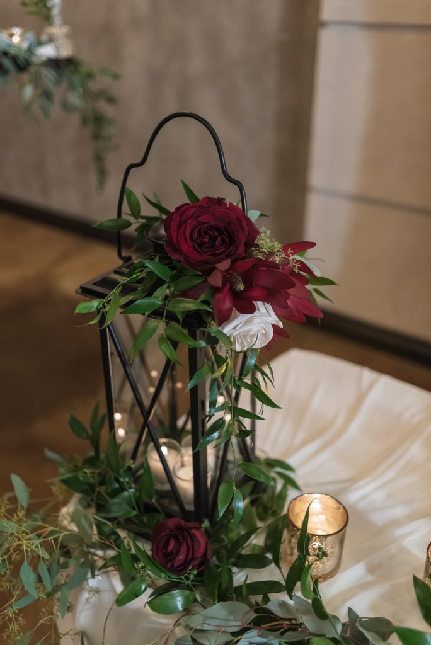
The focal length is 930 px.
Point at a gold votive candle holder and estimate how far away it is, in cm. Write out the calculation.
Location: (317, 531)
Edge pixels: (312, 492), (324, 580)
Apparent size = sqrt((324 - 312)^2 + (580 - 492)^2) = 89 px
Actual size ≈ 8.4 cm
Depth = focal length * actual size / apparent size = 930 * 8.4 / 89 = 87.8 cm
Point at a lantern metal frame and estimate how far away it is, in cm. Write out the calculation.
Location: (193, 364)
Edge pixels: (155, 128), (187, 518)
Apparent size = sqrt((187 - 155)^2 + (518 - 128)^2) = 391 px
Actual size ≈ 35.5 cm
Depth = focal length * actual size / apparent size = 930 * 35.5 / 391 = 84.4 cm
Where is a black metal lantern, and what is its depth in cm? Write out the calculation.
Location: (162, 386)
Edge pixels: (155, 128), (184, 518)
Apparent size = sqrt((184 - 155)^2 + (518 - 128)^2) = 391 px
Actual size ≈ 37.2 cm
Depth = focal length * actual size / apparent size = 930 * 37.2 / 391 = 88.5 cm
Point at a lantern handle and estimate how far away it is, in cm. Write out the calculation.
Location: (146, 156)
Edge pixels: (116, 214), (217, 135)
Apparent size = sqrt((217 - 116)^2 + (214 - 135)^2) = 128 px
Actual size ≈ 10.8 cm
Depth = focal length * actual size / apparent size = 930 * 10.8 / 128 = 78.5 cm
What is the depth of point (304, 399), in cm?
113.9
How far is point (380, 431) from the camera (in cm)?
107.6
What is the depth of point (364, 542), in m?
0.92
